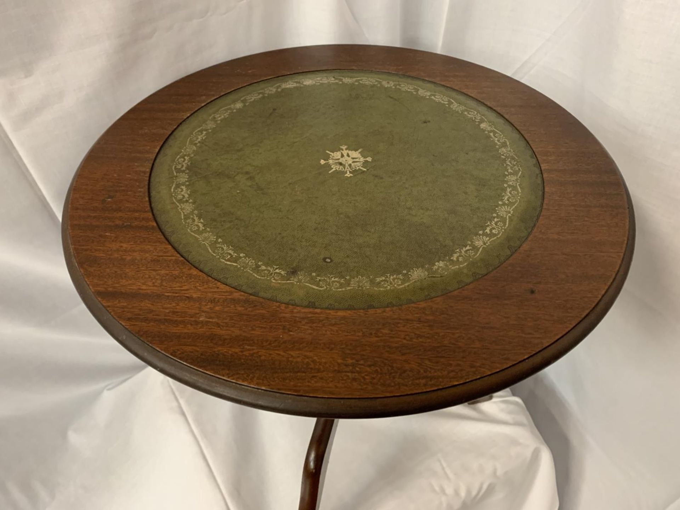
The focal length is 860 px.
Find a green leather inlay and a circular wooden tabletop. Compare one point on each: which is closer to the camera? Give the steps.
Green leather inlay: pixel (345, 198), depth ≈ 76.6 cm
Circular wooden tabletop: pixel (377, 281), depth ≈ 68.3 cm
Compare the depths: 68.3 < 76.6
Closer: circular wooden tabletop
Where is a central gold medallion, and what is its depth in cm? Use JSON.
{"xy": [346, 161], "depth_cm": 81.2}
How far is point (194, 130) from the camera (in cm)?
83.7
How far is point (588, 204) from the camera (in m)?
0.738
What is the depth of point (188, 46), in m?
0.983
